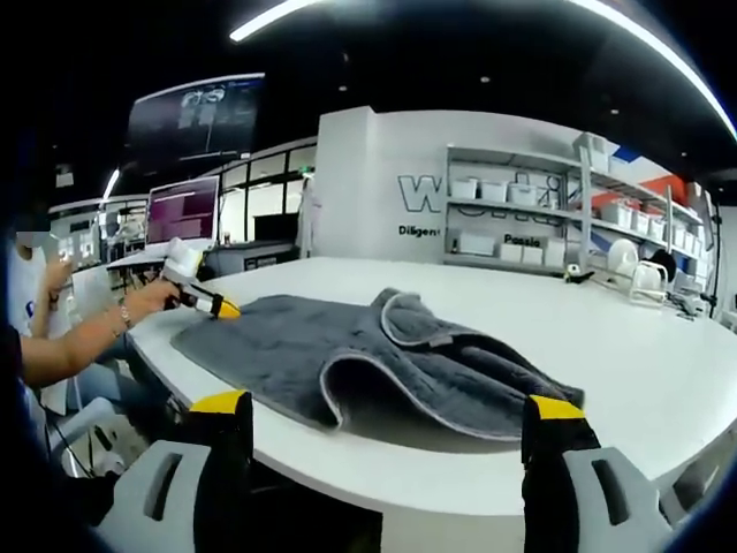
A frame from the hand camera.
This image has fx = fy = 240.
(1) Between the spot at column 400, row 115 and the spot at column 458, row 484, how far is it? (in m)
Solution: The distance is about 3.44 m.
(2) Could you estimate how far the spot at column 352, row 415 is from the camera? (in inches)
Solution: That's 8 in.
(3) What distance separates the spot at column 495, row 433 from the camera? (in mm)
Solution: I'd say 173 mm.
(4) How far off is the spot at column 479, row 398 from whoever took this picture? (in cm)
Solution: It's roughly 23 cm from the lens.
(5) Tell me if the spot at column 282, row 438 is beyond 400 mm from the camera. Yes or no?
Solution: no
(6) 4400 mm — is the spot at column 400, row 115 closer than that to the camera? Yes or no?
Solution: yes
